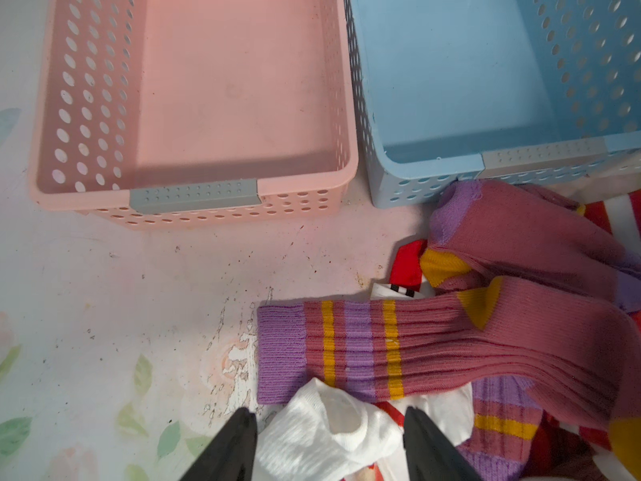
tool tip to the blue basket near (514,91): 12.9 in.
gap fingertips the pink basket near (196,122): 11.1 in.
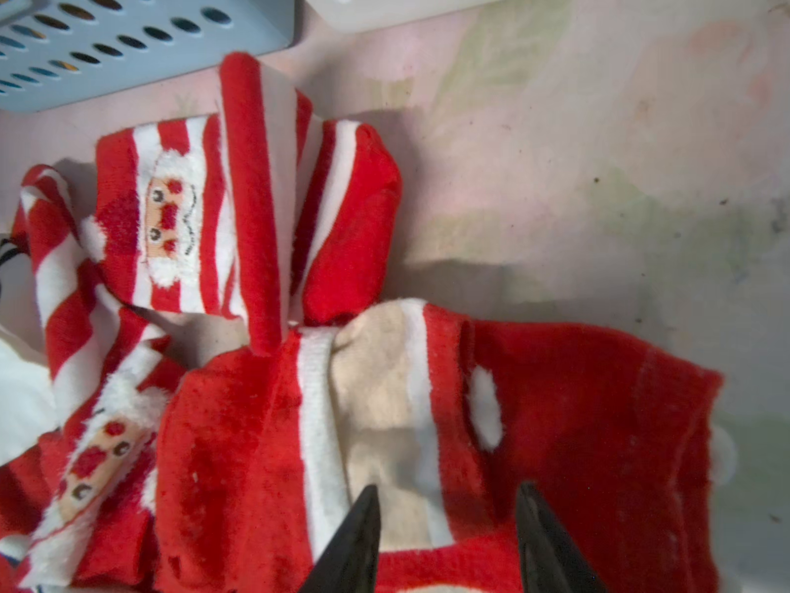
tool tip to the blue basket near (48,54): 8.5 in.
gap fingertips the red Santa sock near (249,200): 3.9 in.
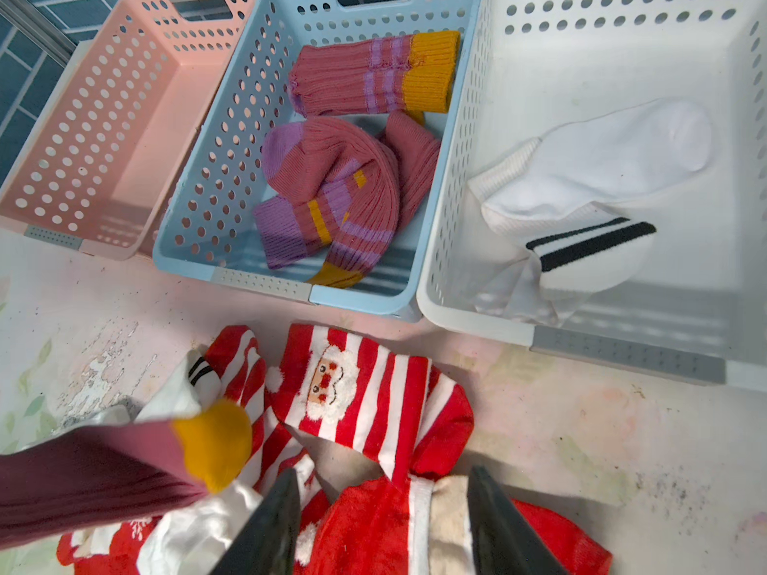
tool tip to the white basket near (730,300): 11.0 in.
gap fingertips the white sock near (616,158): 11.7 in.
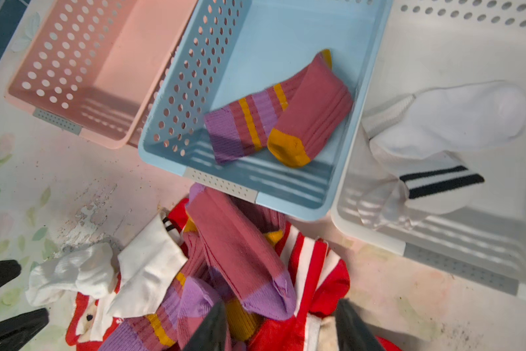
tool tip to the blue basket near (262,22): 14.7 in.
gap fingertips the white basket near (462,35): 15.2 in.
